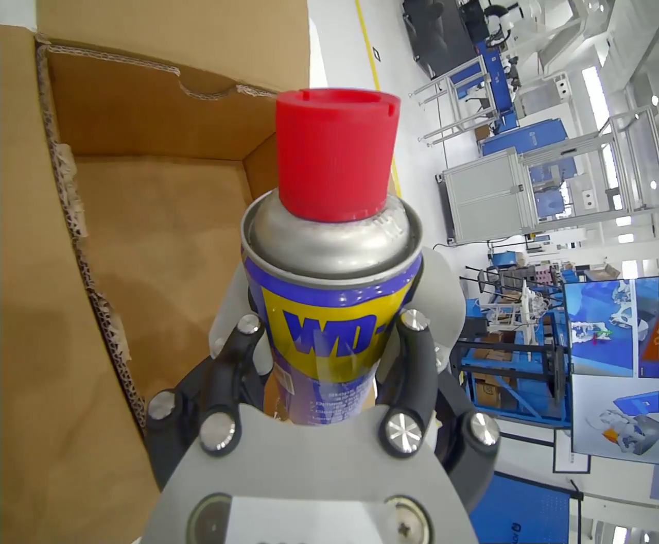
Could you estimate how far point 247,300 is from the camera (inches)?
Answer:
4.0 inches
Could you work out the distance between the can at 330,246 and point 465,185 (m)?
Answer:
3.585 metres
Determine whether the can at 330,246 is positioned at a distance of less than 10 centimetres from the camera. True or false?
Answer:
true
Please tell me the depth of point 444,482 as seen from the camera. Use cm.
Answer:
4.9 centimetres
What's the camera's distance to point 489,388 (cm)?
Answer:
264.4 centimetres
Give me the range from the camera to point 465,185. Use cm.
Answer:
299.3 centimetres
